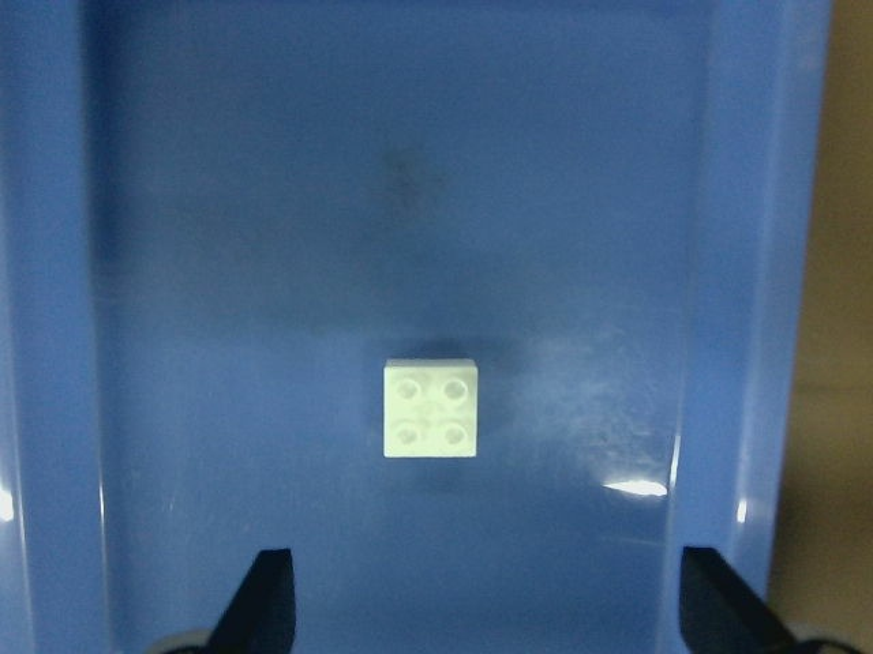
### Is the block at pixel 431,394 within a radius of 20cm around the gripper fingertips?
Yes.

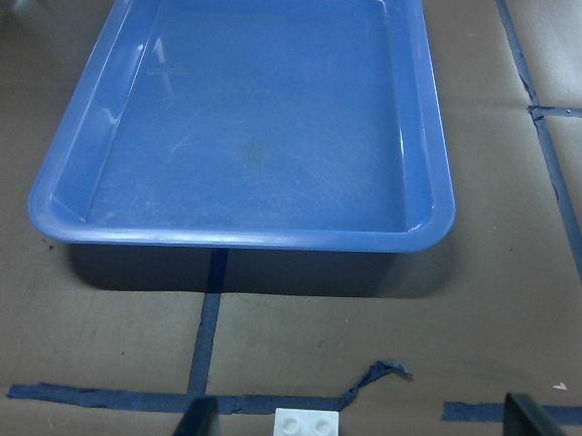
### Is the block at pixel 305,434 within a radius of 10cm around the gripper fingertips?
Yes.

